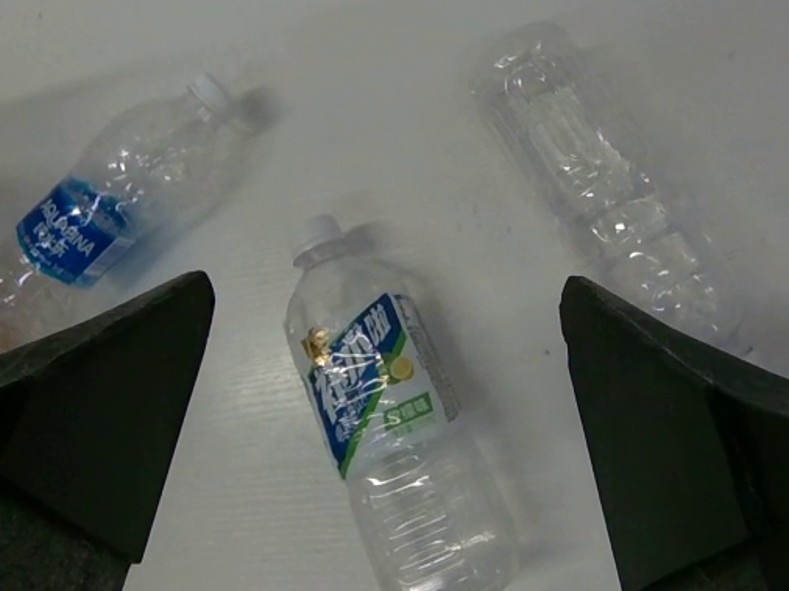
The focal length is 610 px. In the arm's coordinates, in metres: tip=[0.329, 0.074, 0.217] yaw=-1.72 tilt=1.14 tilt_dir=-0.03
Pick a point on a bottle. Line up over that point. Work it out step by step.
Bottle: at (432, 520)
Spot straight below the gripper: (492, 334)
Gap right in the picture ≈ -0.022 m
Gap up in the picture ≈ -0.083 m
Picture right, in the arm's axes = (cos(yaw), sin(yaw)) = (cos(-1.72), sin(-1.72)) = (-0.149, -0.989)
Picture up, in the arm's axes = (-sin(yaw), cos(yaw)) = (0.989, -0.149)
Move = gap right × picture right + gap up × picture up = -0.022 × (-0.149, -0.989) + (-0.083) × (0.989, -0.149) = (-0.079, 0.034) m
Target = tip + move = (0.329, 0.074) + (-0.079, 0.034) = (0.250, 0.108) m
Length of the move = √((-0.079)² + 0.034²) = 0.086 m
Lined up to begin with (within 0.02 m)? 0.086 ≥ 0.02, so no
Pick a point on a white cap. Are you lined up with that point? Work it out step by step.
White cap: at (321, 228)
Spot straight below the gripper: (492, 334)
Gap right in the picture ≈ -0.083 m
Gap up in the picture ≈ 0.054 m
Picture right, in the arm's axes = (cos(yaw), sin(yaw)) = (cos(-1.72), sin(-1.72)) = (-0.149, -0.989)
Picture up, in the arm's axes = (-sin(yaw), cos(yaw)) = (0.989, -0.149)
Move = gap right × picture right + gap up × picture up = -0.083 × (-0.149, -0.989) + 0.054 × (0.989, -0.149) = (0.066, 0.074) m
Target = tip + move = (0.329, 0.074) + (0.066, 0.074) = (0.395, 0.148) m
Length of the move = √(0.066² + 0.074²) = 0.099 m
Lined up (within 0.02 m)? 0.099 ≥ 0.02, so no
